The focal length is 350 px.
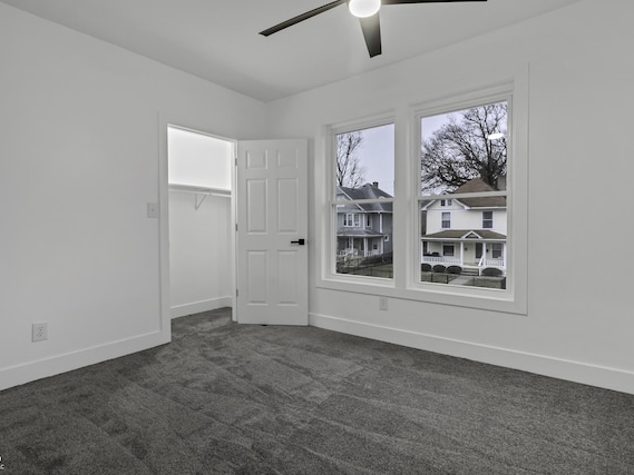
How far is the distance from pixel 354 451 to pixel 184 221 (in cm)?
359

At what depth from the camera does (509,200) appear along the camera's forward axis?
2.86 metres

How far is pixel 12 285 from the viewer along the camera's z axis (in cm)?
261

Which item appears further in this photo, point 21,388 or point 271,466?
point 21,388

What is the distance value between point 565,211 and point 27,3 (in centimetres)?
417

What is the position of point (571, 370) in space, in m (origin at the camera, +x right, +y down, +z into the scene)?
(1.85, 0.97, 2.51)

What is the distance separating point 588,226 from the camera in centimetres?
246

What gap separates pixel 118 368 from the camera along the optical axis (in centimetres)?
287

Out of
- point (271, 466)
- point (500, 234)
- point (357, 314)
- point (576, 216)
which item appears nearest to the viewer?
point (271, 466)

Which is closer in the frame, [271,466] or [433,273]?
[271,466]

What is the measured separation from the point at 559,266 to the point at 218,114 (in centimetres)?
363

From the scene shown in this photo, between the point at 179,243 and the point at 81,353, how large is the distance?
180cm

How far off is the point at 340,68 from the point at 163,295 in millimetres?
2857

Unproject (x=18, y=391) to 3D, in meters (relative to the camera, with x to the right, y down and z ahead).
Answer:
(-2.07, 1.07, 2.50)

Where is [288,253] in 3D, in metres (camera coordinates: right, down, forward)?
(-0.33, 0.18, 4.12)

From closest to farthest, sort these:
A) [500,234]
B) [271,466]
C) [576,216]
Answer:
[271,466] < [576,216] < [500,234]

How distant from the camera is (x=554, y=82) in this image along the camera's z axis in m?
2.57

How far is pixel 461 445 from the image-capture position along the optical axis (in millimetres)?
1790

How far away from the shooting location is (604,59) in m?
2.38

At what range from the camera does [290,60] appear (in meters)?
3.37

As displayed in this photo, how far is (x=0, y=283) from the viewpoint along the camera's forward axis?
8.38ft

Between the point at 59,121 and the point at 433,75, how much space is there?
10.4ft
